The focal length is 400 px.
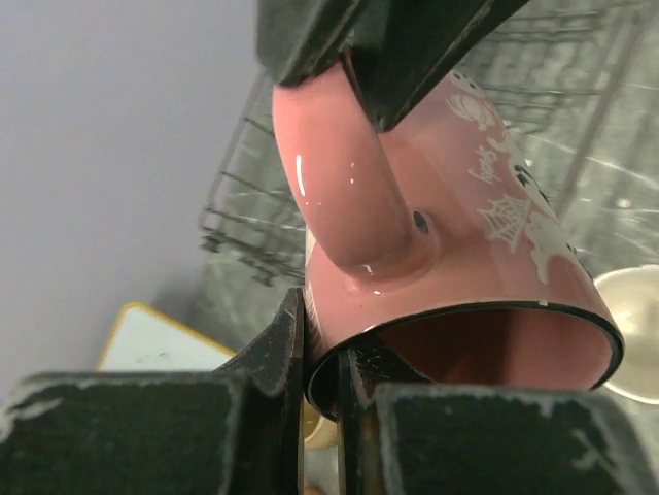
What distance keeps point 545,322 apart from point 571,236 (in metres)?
0.29

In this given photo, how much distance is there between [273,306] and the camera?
0.58m

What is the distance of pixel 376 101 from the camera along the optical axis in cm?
9.9

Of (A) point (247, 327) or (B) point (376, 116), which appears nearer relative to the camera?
(B) point (376, 116)

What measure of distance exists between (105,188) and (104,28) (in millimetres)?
205

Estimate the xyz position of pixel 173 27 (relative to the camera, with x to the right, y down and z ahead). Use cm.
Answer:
(-22.5, -32.3, 57.9)

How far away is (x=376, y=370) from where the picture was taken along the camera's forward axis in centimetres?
7.7

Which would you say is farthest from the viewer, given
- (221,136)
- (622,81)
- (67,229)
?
(221,136)

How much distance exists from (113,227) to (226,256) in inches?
6.83

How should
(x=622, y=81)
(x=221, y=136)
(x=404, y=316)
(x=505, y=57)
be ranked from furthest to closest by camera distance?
1. (x=221, y=136)
2. (x=505, y=57)
3. (x=622, y=81)
4. (x=404, y=316)

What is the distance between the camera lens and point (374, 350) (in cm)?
9.0

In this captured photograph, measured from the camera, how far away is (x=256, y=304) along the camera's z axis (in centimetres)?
60.3

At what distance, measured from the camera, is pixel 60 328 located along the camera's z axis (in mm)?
550

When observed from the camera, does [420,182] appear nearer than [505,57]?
Yes

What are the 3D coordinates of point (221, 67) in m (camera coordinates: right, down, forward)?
(-0.174, -0.298, 0.654)

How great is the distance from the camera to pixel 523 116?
424mm

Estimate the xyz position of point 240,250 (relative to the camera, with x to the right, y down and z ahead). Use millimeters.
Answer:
(-140, 0, 641)

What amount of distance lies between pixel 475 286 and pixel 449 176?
31 millimetres

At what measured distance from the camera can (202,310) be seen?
26.72 inches

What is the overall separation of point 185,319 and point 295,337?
658 millimetres

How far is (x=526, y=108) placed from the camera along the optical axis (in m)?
0.42

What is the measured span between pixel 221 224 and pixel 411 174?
62.6 cm
